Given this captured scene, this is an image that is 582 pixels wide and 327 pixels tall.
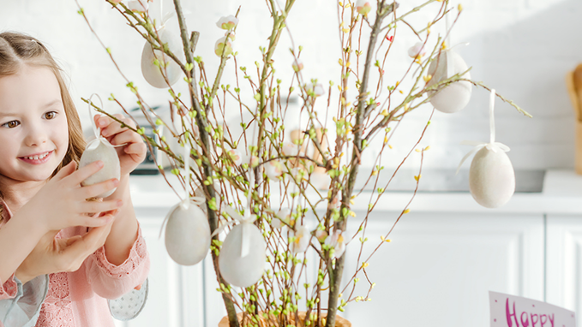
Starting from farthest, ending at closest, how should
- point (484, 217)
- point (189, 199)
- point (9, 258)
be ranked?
point (484, 217) → point (9, 258) → point (189, 199)

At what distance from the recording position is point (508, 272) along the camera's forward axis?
223cm

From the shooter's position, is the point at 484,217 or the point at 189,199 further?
the point at 484,217

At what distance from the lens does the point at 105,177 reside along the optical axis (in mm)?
844

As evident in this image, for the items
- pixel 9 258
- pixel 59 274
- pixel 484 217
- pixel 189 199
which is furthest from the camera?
pixel 484 217

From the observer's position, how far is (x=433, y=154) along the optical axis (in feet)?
9.17

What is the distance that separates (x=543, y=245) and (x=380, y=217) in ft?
1.33

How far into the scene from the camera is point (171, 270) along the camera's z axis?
227 centimetres

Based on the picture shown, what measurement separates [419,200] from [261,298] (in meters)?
1.36

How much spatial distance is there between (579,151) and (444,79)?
1.95m

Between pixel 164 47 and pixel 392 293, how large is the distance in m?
1.59

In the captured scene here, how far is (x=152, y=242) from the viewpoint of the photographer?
2.24 metres

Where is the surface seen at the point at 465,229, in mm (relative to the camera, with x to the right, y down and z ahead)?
(432, 168, 2230)

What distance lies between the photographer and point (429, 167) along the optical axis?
2812 millimetres

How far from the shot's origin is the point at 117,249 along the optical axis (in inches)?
45.7

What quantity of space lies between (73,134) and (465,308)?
130 cm

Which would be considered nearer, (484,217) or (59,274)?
(59,274)

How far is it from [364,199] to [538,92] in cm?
79

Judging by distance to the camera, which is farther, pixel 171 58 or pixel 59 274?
pixel 59 274

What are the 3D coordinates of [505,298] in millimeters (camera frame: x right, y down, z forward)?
(194, 123, 811)

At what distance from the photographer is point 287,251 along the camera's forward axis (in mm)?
816

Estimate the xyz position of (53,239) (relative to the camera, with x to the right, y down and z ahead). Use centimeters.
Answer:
(-31, 10, 111)

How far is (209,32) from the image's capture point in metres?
2.71
